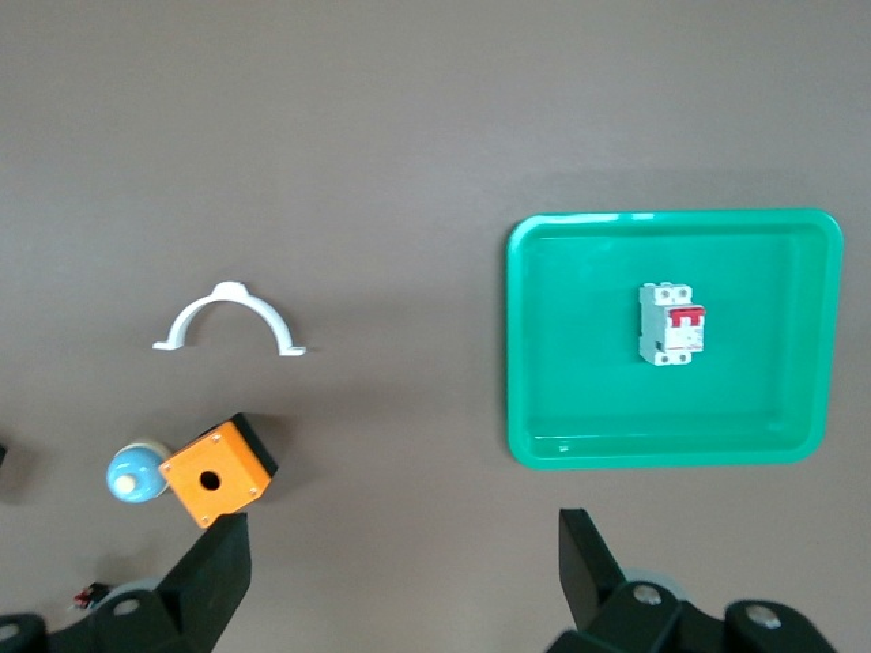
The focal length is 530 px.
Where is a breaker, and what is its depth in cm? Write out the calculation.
Pixel: (672, 320)
Edges: (671, 283), (673, 363)
Size in the image = sqrt((673 - 671)**2 + (363 - 283)**2) = 80 px
Actual size ~ 7.8 cm
Distance = focal length * actual size / size in the image = 530 * 7.8 / 80 = 51.7 cm
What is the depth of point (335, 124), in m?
0.519
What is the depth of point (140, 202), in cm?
53.0
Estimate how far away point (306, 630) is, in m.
0.612
